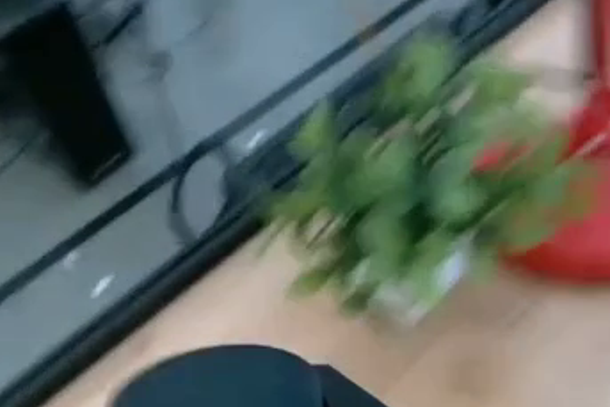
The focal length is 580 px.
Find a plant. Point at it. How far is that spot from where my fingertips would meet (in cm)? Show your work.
Where the fingertips would meet: at (299, 384), depth: about 11.0 cm
Plant: at (449, 176), depth: about 26.7 cm
Forward = object depth - fingertip depth = 26.7 - 11.0 = 15.7 cm
Right of the fingertips: about 8.4 cm
Down from the fingertips: about -6.9 cm
Total distance = sqrt(forward^2 + right^2 + down^2) = sqrt(15.7^2 + 8.4^2 + (-6.9)^2) = 19.1 cm
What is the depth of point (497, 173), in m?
0.28
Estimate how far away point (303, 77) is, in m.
2.13
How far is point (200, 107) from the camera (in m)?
2.13
